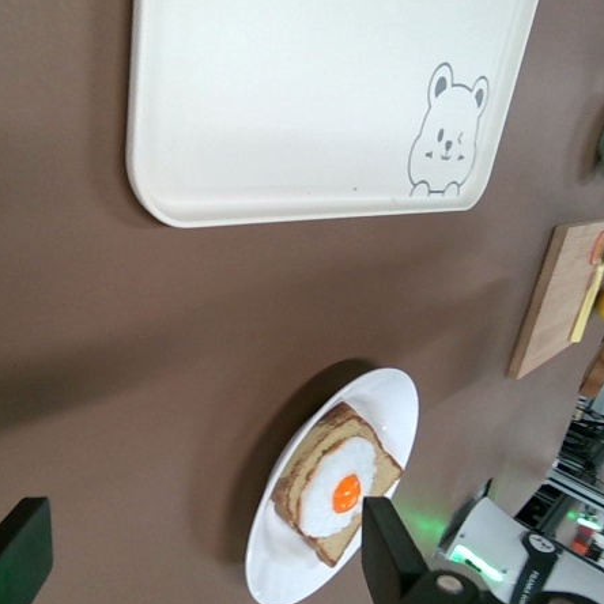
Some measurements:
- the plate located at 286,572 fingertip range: 13.2 inches
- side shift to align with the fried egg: 3.6 inches to the right
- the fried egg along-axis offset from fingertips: 10.3 inches
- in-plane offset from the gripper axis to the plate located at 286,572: 1.9 inches to the right; 7.5 inches down
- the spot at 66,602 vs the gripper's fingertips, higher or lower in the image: lower
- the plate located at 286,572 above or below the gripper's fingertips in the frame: below
